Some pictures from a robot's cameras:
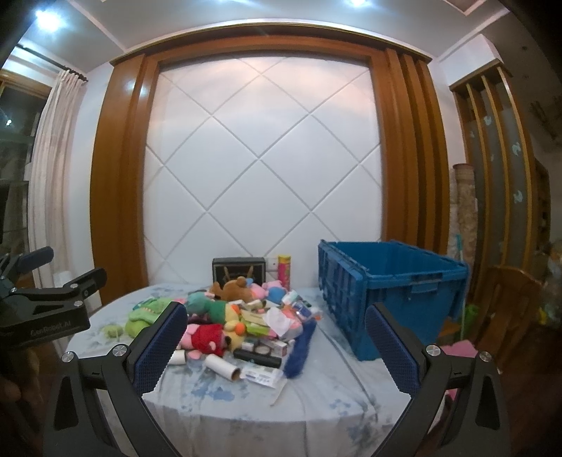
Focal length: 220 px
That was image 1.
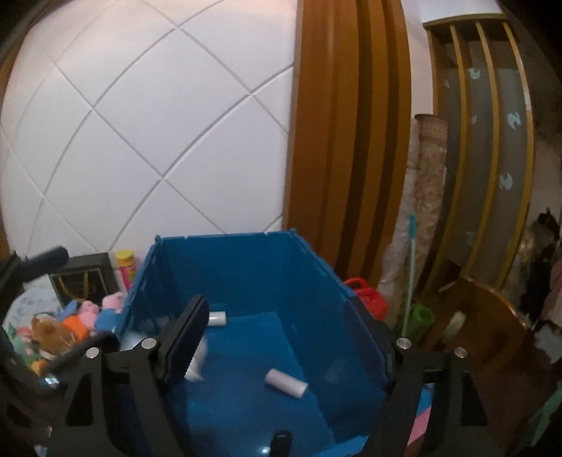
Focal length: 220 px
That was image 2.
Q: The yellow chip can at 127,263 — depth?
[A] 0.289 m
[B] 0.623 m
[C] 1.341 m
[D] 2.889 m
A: [B]
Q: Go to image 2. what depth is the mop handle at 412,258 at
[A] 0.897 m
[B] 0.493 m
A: [A]
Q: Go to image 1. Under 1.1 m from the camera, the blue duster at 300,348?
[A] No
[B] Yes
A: [B]
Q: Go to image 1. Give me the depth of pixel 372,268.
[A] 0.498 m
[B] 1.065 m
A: [B]
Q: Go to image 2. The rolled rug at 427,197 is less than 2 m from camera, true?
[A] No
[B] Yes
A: [B]
